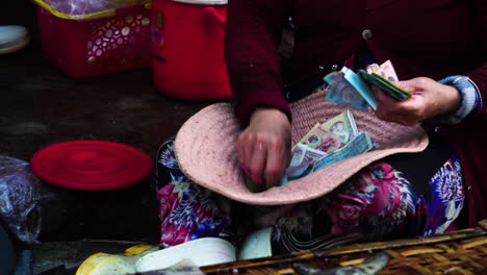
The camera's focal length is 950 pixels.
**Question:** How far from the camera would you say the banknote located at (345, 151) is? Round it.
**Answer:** 1.5m

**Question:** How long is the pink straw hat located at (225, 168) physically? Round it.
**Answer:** 0.4m

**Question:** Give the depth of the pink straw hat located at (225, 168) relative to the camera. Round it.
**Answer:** 1.5m

